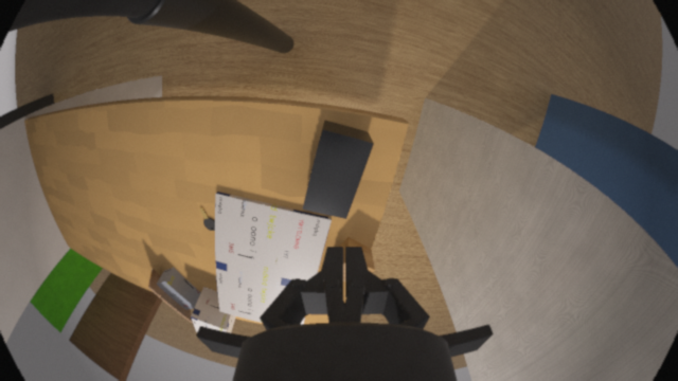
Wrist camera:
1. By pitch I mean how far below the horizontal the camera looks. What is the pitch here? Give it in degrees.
61
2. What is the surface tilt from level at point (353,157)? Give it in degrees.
0
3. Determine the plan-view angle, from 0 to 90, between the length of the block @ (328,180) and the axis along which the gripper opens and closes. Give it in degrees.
73
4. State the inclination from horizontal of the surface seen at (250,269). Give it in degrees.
11
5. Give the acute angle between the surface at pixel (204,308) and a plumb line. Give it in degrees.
0
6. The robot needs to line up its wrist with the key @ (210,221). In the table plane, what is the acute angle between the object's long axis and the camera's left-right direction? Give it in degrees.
88
